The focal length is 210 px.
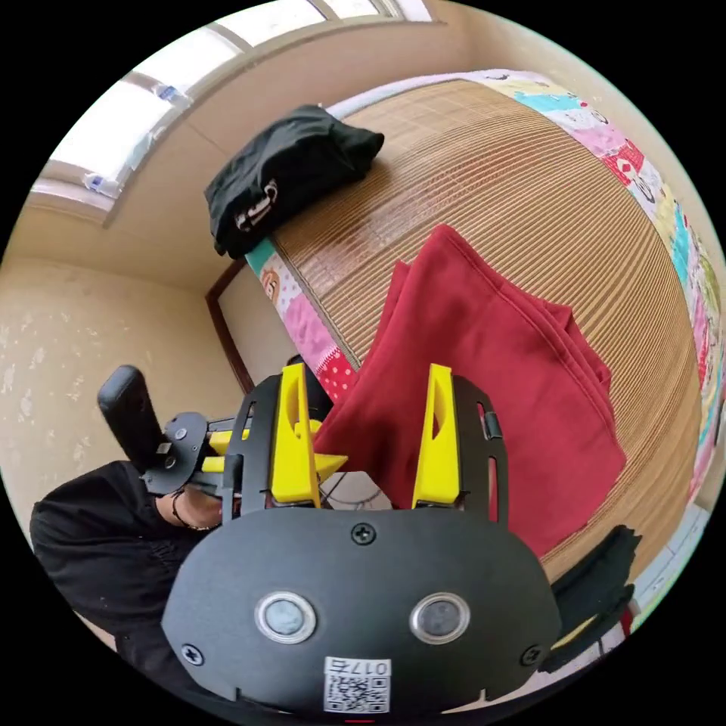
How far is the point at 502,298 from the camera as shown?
209mm
